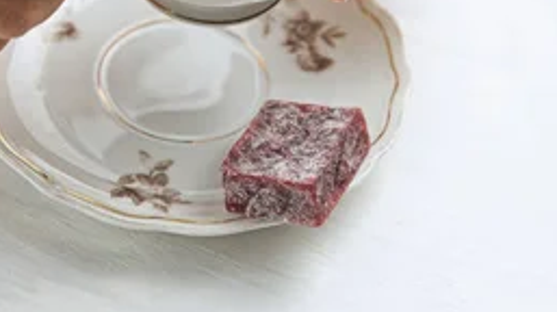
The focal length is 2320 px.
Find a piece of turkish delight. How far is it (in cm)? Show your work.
Position in the image: (295, 161)
Edges: (226, 202), (365, 120)
Span in pixels = sqrt((365 - 226)**2 + (202 - 120)**2) = 161 px
True span ~ 4.7 cm
Distance = focal length * true span / span in pixels = 2320 * 4.7 / 161 = 67.7 cm
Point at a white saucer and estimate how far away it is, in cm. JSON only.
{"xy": [174, 96], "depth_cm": 72.3}
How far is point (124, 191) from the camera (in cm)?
68.8
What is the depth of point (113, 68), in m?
0.732
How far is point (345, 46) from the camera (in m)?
0.737
